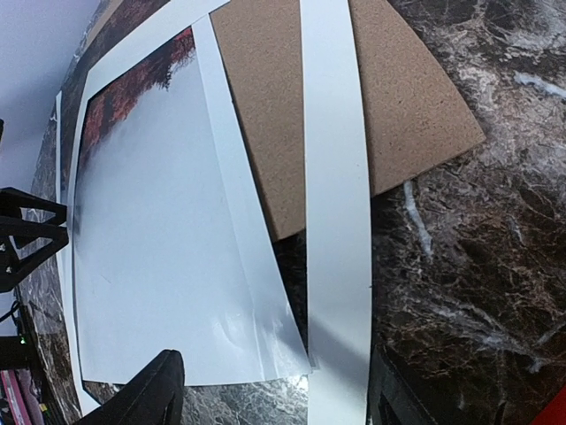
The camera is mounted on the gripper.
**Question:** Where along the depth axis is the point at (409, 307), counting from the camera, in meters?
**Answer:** 0.093

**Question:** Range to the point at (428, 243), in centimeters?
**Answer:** 9.2

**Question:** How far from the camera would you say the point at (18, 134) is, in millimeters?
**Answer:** 409

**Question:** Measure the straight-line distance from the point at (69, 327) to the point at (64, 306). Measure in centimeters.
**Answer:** 2.5

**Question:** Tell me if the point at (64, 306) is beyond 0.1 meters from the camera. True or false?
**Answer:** true

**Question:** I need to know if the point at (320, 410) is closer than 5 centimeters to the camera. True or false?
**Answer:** false

